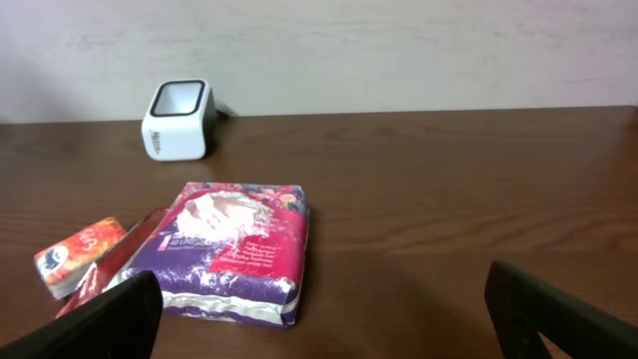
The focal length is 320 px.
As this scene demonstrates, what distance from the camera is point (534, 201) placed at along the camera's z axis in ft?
1.217

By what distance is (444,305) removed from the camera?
0.870ft

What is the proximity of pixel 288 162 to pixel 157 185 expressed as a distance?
0.179 metres

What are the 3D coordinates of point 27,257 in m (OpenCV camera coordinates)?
(-0.295, 0.081, 0.327)

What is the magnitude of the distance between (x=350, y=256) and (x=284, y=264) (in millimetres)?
97

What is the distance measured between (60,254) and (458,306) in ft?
1.136

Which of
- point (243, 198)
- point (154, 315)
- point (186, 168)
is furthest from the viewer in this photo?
point (186, 168)

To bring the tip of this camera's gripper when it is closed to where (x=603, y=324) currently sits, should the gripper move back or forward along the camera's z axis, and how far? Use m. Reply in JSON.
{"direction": "back", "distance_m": 0.035}

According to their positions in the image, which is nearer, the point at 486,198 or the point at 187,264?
the point at 187,264

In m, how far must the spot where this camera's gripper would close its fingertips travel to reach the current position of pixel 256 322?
0.177

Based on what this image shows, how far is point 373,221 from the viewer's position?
353 millimetres

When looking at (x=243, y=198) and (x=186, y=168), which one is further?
(x=186, y=168)

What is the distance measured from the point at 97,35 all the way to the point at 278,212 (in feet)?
1.629

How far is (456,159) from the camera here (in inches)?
17.86

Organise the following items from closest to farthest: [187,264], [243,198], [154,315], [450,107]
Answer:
[154,315] < [187,264] < [243,198] < [450,107]

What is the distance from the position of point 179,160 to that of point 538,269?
459 millimetres

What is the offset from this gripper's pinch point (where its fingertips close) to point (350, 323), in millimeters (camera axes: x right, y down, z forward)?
(27, 80, 161)

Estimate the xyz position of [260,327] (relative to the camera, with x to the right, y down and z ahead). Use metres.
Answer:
(-0.044, 0.118, 0.256)

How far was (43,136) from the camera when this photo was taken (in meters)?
0.571

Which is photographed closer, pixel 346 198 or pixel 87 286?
pixel 87 286

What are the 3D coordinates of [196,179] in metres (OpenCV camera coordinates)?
(-0.161, 0.001, 0.438)

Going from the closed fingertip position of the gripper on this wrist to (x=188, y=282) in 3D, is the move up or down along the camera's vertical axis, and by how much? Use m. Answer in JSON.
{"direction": "down", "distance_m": 0.039}

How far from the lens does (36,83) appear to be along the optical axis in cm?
58.0

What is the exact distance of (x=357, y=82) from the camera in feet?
1.860

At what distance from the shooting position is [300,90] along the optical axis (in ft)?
1.892

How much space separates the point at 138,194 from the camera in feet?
1.350

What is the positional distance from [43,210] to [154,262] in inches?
10.36
